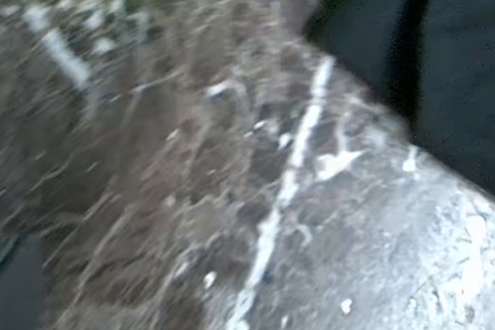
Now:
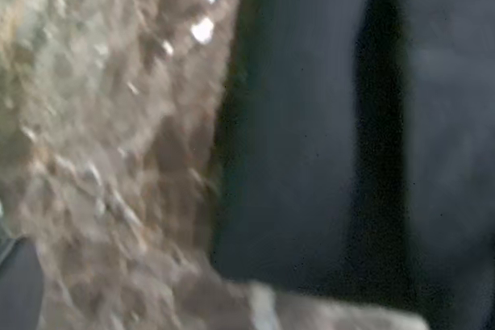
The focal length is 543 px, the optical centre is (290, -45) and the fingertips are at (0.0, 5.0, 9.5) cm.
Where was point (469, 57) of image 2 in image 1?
out of view
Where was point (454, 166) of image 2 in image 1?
[445, 19]
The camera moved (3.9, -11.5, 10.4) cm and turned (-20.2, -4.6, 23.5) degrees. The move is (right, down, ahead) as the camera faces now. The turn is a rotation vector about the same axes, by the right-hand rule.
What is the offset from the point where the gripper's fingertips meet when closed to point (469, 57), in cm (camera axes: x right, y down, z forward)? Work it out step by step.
Match in image 1: out of view, so can't triangulate
Estimated depth ≈ 10.3 cm
Right of the camera = (x - centre x) × depth / focal length = (469 - 290) × 10.3 / 543 = 3.4 cm
Down from the camera = (y - centre y) × depth / focal length = (57 - (-45)) × 10.3 / 543 = 1.9 cm
Offset = (right, down, depth) - fingertips = (3.4, 1.9, 10.3) - (0.0, 5.0, 9.5) = (3.4, -3.1, 0.8) cm
Between the fingers? no
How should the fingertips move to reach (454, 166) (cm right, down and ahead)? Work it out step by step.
Match in image 1: (445, 19)
Lens distortion: small
Without the rotation = (445, 19) rotated by (20.2, 4.6, -23.5) degrees = (473, -253)
Parallax in y = -253 - 166 = -419 px
Pixels from centre = -253 - (-45) = -208 px
Depth = (focal length × move down - pixels from centre × move ahead) / parallax = (543 × (-11.5) - (-208) × 10.4) / (-419) = (-6244.5 - (-2163.2)) / (-419) = -4081.3 / (-419) = 9.7 cm
Right of the camera ≈ 2.9 cm
Down from the camera ≈ 3.6 cm
Offset = (right, down, depth) - fingertips = (2.9, 3.6, 9.7) - (0.0, 5.0, 9.5) = (2.9, -1.4, 0.2) cm
Between the fingers? maybe
